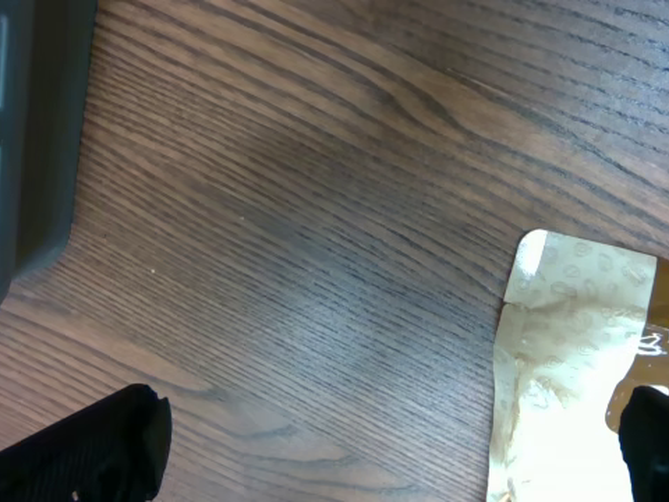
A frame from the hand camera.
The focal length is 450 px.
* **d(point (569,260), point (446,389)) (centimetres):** 7.2
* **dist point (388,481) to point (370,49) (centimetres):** 18.1
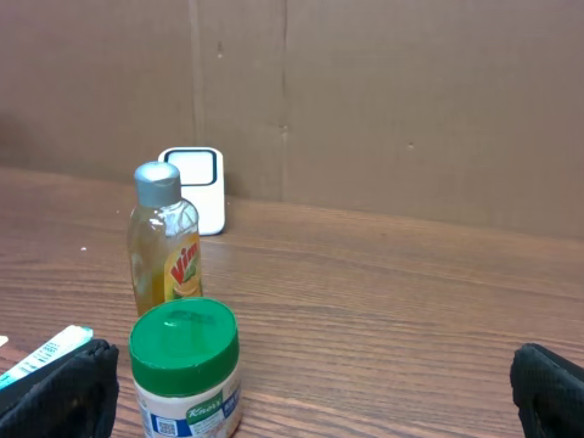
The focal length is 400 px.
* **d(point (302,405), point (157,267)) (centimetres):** 15.0
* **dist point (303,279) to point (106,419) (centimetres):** 36.5
